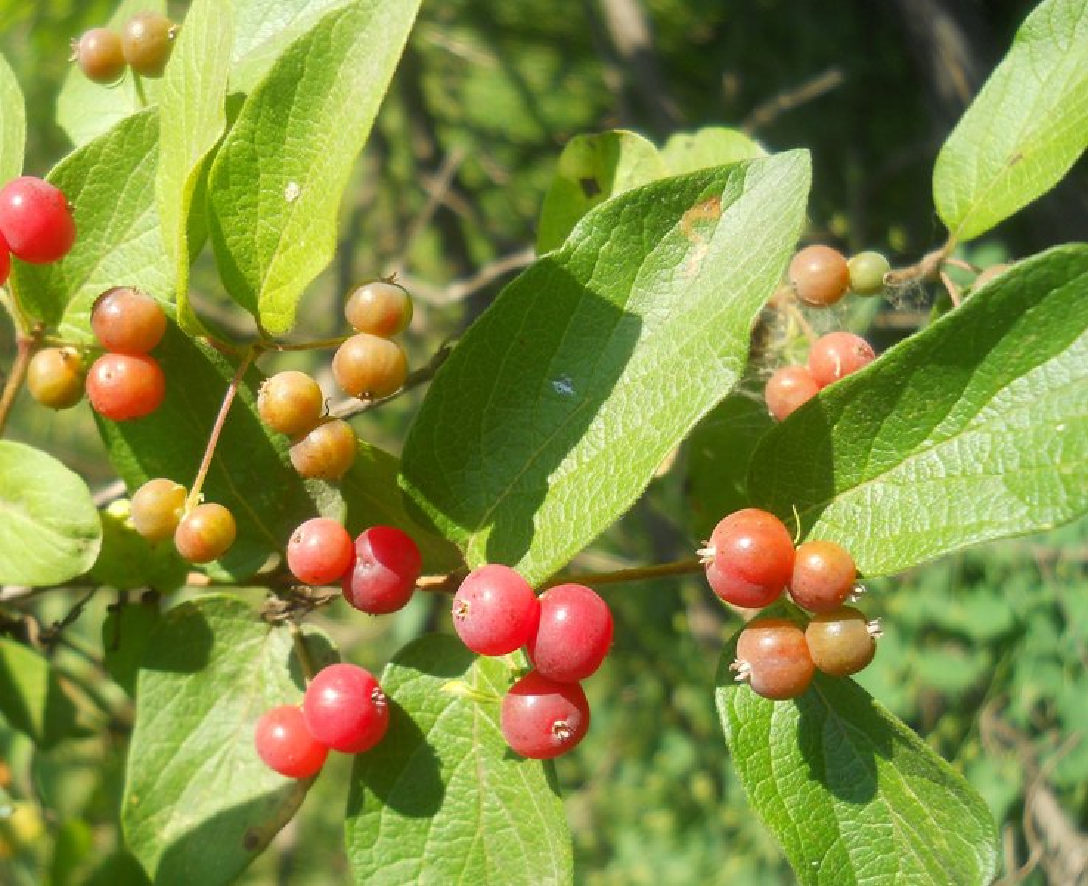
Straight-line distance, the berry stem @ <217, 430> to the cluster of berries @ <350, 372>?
about 0.4 in
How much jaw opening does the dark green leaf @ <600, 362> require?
about 0.7 in
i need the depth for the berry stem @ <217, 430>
about 5.2 in
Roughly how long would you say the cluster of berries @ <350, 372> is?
about 0.6 in
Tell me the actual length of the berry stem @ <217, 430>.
about 0.5 in
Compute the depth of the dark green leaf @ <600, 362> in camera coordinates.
about 5.1 in
